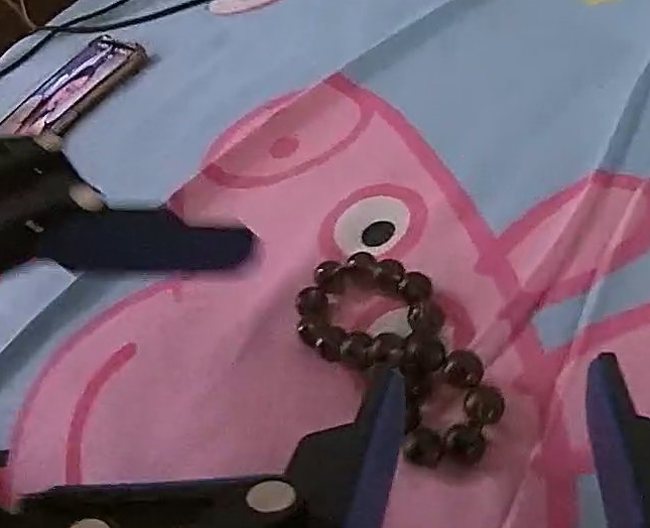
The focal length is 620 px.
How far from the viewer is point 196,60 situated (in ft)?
1.042

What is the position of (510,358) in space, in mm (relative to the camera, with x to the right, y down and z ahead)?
(44, 23, 145)

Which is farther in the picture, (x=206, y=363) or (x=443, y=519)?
(x=206, y=363)

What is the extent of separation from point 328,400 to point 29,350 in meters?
0.129

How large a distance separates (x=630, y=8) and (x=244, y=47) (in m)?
0.190

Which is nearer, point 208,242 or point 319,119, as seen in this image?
point 208,242

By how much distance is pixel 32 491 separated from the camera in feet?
0.570

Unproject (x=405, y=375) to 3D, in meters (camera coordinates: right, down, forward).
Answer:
(0.019, 0.027, 0.148)

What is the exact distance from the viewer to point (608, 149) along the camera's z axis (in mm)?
174

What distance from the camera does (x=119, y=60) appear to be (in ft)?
1.119

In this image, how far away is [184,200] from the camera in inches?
9.23

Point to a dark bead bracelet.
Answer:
[403,347]

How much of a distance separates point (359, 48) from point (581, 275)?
161mm

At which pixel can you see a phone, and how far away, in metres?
(81, 90), 0.338 metres

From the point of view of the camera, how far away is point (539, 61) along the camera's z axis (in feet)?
0.707

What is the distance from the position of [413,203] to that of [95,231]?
9.6 cm

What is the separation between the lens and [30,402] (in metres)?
0.199

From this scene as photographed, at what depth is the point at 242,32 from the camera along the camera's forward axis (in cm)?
32.2

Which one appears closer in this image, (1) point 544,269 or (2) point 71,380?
(1) point 544,269
